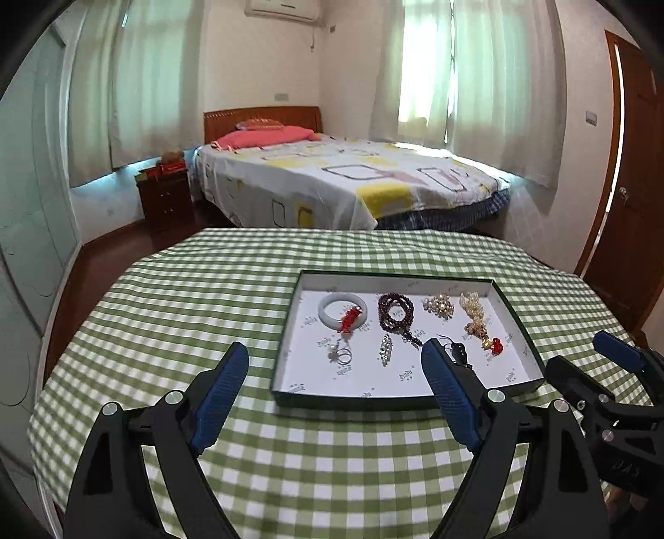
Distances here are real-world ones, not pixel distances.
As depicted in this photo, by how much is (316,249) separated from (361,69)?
8.073ft

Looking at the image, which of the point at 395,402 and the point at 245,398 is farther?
the point at 245,398

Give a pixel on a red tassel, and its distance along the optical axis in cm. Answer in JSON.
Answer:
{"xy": [350, 319], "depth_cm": 32.3}

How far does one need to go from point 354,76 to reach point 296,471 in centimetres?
288.0

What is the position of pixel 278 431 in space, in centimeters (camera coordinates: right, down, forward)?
(-5.7, 15.3, 21.5)

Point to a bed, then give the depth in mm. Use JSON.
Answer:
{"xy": [340, 178], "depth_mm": 767}

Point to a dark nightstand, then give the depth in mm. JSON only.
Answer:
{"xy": [165, 199], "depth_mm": 1667}

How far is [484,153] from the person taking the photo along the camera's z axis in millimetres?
1383

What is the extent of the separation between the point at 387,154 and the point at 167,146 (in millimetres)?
1870

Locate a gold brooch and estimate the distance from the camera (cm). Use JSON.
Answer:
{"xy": [437, 306], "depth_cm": 36.2}

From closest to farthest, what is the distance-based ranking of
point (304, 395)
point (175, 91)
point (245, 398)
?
point (304, 395) < point (245, 398) < point (175, 91)

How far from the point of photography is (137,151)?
1.48m

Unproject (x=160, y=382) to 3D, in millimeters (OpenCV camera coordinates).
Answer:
(-215, 129, 239)

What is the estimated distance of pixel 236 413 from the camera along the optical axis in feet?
0.74

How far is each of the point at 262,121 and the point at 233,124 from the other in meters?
0.35

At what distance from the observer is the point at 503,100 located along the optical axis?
3.576ft

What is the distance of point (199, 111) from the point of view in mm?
1670

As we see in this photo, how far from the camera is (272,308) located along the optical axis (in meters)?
0.36

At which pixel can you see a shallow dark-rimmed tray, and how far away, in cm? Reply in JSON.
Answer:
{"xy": [398, 280], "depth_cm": 38.9}

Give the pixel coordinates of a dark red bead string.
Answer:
[394,312]

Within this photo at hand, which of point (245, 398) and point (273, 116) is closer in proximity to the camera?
point (245, 398)

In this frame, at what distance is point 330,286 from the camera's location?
1.302 feet

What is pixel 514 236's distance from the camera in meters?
1.51
